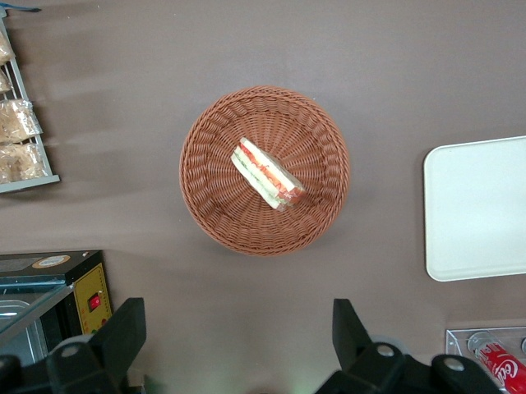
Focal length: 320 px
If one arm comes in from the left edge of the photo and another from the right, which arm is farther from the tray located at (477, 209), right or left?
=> left
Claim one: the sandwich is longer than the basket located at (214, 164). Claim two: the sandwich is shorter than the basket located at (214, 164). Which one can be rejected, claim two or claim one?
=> claim one
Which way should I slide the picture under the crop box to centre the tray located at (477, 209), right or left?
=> left
